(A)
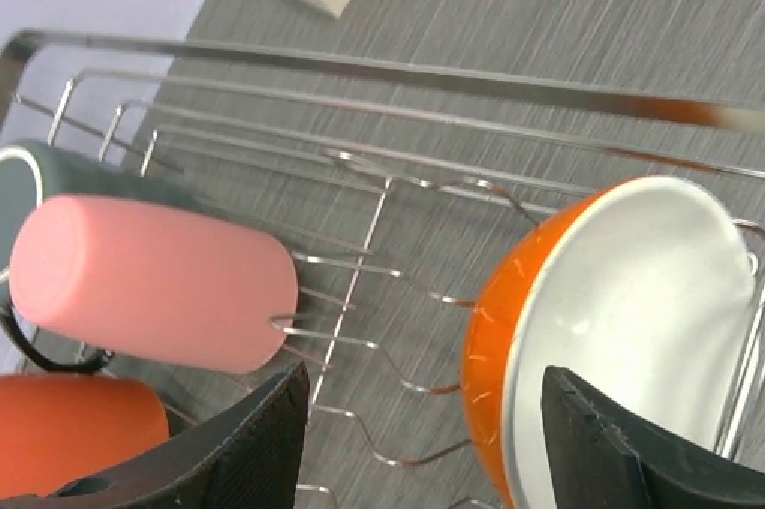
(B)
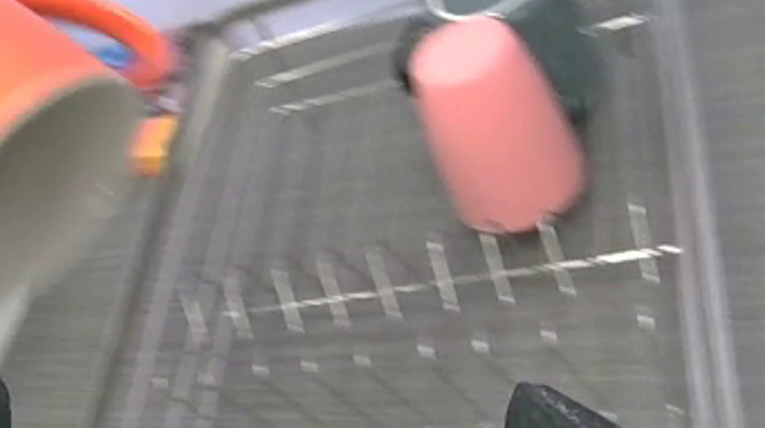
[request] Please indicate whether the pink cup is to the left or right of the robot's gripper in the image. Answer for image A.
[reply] left
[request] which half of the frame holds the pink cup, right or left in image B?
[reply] right
